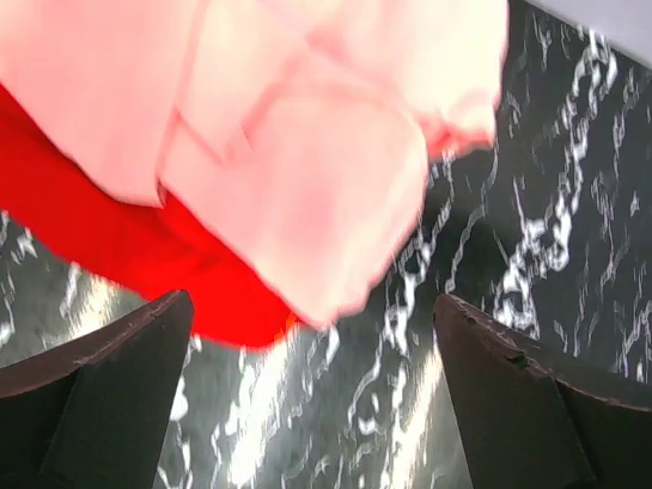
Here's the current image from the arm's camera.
the camera and the pink shirt at 294,114 less than 500 mm apart? Format: JSON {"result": true}
What's the z-distance of the surface at 116,25 from the camera (mm)? Format: JSON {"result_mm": 228}
Is the surface at 136,46 less than 540 mm from the camera? Format: JSON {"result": true}
How far off is the surface at 116,25 from the pink shirt at 294,114 (mm)? Format: JSON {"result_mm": 98}
I need to know: is the surface at 572,123 over 1000 mm from the camera? Format: JSON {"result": false}
